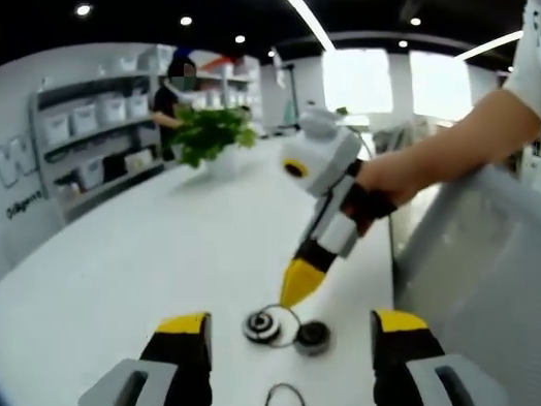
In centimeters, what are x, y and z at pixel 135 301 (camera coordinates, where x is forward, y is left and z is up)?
(28.5, 22.4, -15.6)

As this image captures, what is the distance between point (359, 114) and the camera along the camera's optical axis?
435.8 cm

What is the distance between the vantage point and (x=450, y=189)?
219 millimetres

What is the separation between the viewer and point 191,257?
0.387 meters

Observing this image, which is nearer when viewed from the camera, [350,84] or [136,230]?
[136,230]

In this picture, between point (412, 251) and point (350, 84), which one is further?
point (350, 84)

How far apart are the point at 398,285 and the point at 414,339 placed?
26.1 cm

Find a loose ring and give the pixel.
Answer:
[285,405]

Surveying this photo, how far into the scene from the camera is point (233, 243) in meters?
0.417

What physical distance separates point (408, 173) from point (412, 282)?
16.4cm

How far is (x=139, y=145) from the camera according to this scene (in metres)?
2.441

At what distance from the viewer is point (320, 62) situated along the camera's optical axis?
4311 millimetres

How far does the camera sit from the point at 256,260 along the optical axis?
14.05 inches

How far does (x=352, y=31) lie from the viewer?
3.226m

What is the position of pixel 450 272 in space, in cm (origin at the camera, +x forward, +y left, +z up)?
(18.9, -21.6, -8.2)

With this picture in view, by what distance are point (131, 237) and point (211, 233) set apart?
248 millimetres

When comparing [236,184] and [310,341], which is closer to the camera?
[310,341]

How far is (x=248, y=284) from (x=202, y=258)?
0.393 feet
